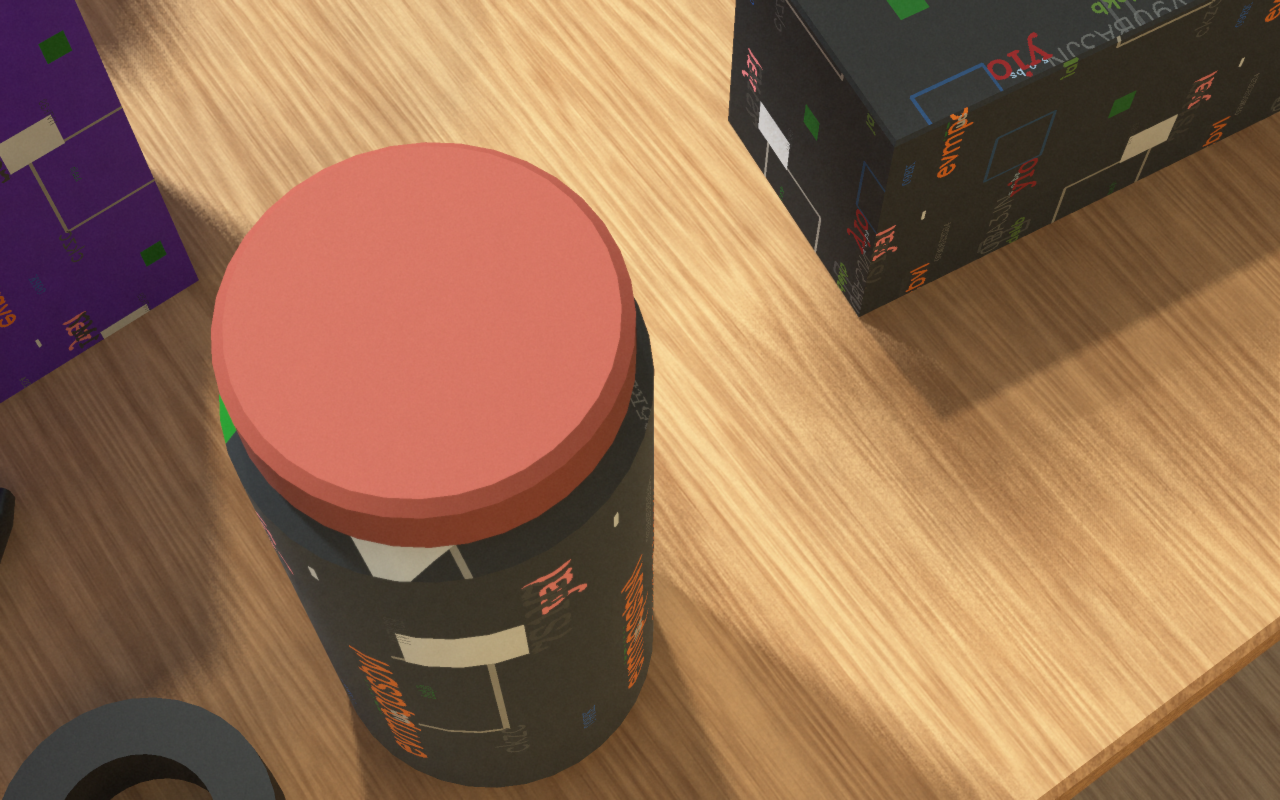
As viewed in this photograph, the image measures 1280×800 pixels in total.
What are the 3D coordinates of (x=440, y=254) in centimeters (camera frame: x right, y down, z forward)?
(-2.8, -2.1, 27.0)

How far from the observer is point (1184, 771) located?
1269 millimetres

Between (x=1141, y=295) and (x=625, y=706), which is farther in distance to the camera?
(x=1141, y=295)

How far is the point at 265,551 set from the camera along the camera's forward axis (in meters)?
0.41

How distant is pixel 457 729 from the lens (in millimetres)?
340

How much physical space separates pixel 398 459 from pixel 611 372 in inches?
1.25

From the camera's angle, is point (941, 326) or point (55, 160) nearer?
point (55, 160)

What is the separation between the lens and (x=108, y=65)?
46.0 centimetres

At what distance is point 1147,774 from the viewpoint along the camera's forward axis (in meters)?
1.27

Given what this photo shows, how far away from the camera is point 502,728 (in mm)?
340

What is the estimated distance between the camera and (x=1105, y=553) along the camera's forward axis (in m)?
0.40

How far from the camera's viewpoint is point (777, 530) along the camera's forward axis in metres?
0.41

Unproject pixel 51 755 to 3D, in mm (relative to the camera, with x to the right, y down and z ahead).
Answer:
(-114, 69, 367)

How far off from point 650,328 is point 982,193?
3.14 inches

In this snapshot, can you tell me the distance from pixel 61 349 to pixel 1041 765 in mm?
229

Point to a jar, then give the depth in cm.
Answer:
(451, 450), 25.7 cm

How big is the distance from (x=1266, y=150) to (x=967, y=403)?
0.330ft

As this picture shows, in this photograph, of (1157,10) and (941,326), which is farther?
(941,326)
